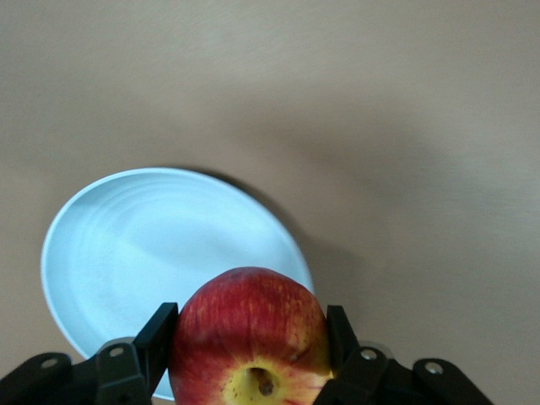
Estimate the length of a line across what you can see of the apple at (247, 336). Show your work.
Physical size ≈ 6.1 cm
Edges: (174, 336), (327, 336)
Size in the image = 327 − 174 = 153 px
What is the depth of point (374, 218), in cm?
23.2
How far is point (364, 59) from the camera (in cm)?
19.9
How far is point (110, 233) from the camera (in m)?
0.24
